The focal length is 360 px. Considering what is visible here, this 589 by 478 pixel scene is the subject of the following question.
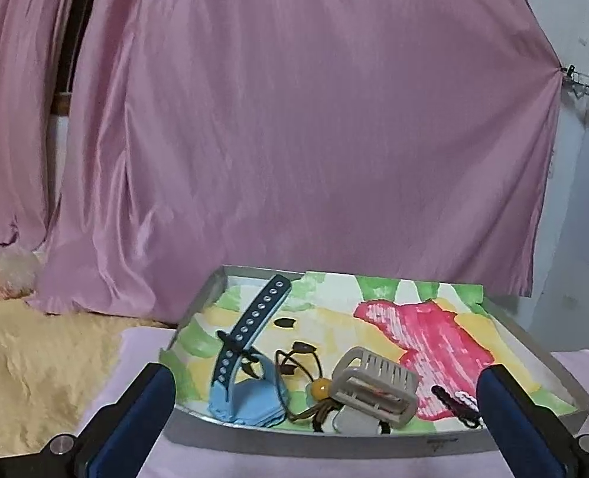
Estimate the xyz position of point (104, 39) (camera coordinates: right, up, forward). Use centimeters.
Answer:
(-55.8, 58.1, 83.1)

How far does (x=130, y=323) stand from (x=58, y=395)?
0.223 m

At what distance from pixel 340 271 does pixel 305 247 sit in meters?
0.130

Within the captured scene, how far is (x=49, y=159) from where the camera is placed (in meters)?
1.103

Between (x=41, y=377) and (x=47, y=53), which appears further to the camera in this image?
(x=47, y=53)

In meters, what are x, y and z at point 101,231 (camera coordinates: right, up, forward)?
(-0.480, 0.025, 0.813)

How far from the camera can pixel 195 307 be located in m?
0.329

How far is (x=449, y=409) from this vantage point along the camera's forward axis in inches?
10.17

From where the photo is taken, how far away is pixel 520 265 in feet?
3.726

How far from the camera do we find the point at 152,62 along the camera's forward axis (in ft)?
2.797

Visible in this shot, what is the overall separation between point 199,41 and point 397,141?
0.640 meters

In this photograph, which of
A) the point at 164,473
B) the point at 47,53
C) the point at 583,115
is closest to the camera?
the point at 164,473

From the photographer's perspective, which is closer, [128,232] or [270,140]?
[128,232]

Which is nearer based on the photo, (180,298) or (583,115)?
(180,298)

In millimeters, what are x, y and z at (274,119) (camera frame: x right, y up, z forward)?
(-59, 331, 969)

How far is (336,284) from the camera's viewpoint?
0.430m

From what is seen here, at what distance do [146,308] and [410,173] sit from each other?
0.813 meters

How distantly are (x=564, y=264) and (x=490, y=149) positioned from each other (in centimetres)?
62.2

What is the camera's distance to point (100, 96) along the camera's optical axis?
0.875 metres

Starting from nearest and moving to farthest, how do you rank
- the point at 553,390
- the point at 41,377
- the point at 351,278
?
the point at 553,390 → the point at 351,278 → the point at 41,377

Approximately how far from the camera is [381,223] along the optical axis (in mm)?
1066

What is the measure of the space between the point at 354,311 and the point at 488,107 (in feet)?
3.144

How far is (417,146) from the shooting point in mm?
1026
